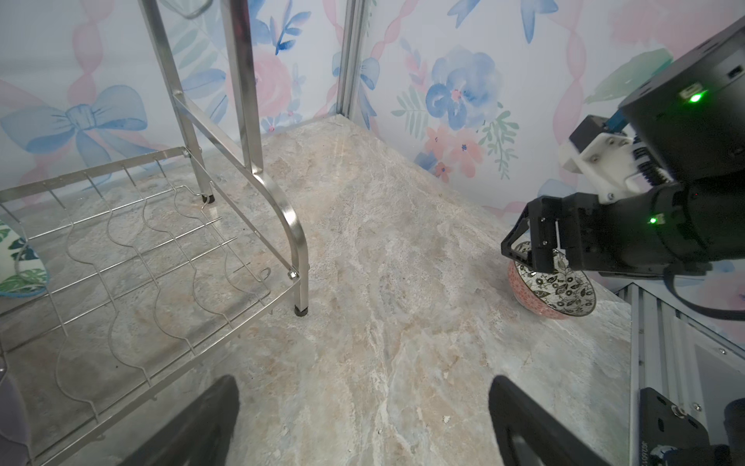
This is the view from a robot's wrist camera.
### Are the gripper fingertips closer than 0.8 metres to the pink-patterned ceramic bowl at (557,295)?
Yes.

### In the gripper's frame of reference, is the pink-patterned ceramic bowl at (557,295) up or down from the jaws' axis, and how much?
16.5 centimetres down.

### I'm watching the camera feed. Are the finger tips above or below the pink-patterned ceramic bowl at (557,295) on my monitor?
Below.

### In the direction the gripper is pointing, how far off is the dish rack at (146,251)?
23.1 centimetres.

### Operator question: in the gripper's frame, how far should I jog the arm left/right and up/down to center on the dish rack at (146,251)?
27.6 centimetres to the left / 7.4 centimetres down.

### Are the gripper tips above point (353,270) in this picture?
No.

